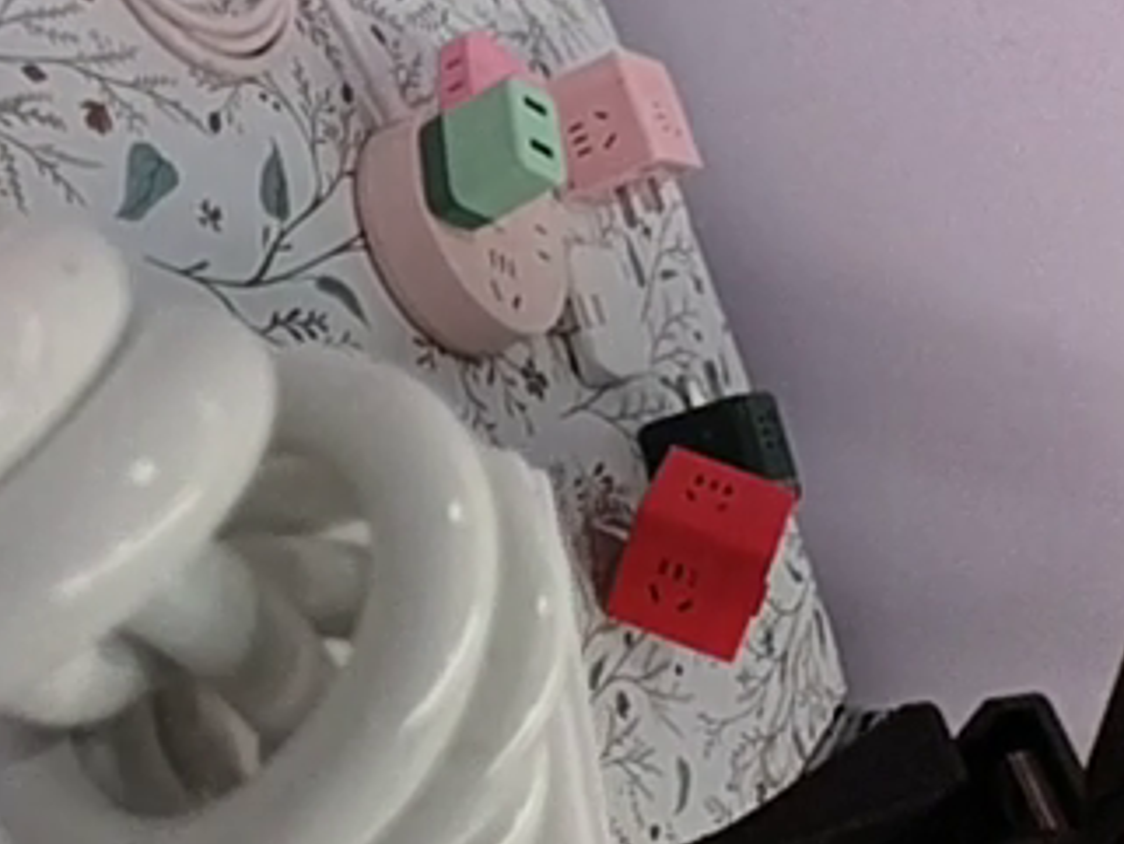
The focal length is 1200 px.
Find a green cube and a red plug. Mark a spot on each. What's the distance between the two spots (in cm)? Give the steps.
Green cube: at (491, 152), depth ≈ 39.3 cm
Red plug: at (709, 520), depth ≈ 47.1 cm
Gap in the image plane ≈ 15.5 cm
Depth gap = 47.1 - 39.3 = 7.8 cm
Distance = √(gap in the image plane² + depth gap²) = √(15.5² + 7.8²) = 17.4 cm
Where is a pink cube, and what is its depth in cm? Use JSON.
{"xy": [625, 117], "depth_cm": 53.5}
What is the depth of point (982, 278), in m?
0.674
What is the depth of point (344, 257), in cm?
41.5
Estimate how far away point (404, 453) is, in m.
0.065
